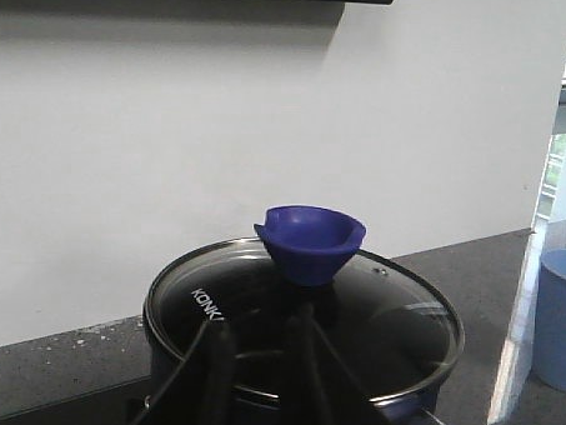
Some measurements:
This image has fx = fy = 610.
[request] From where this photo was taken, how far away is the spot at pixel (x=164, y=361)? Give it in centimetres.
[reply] I'd estimate 30.2 centimetres.
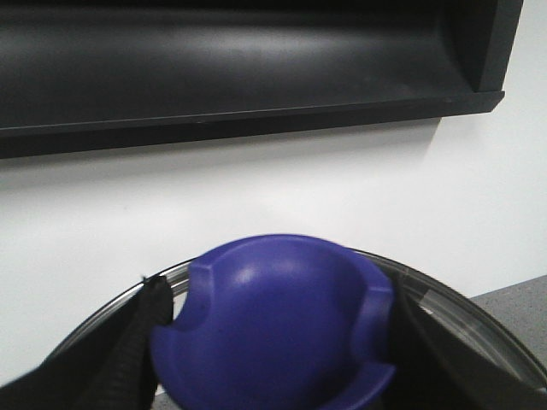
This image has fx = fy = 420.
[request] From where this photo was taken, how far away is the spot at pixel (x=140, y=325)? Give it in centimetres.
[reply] I'd estimate 8.3 centimetres.
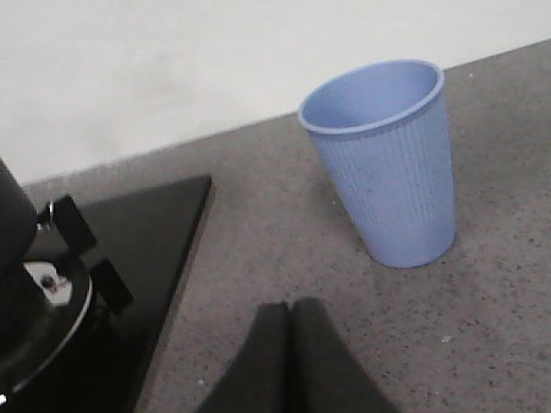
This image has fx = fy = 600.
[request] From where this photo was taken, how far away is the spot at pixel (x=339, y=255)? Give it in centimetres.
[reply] I'd estimate 39.5 centimetres.
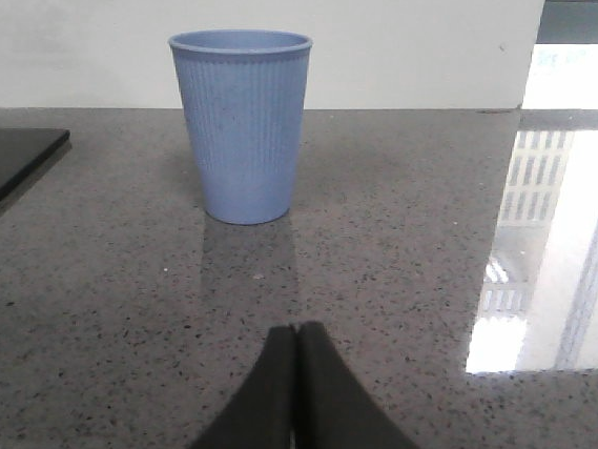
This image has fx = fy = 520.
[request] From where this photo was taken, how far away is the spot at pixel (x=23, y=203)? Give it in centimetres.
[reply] I'd estimate 34.7 centimetres.
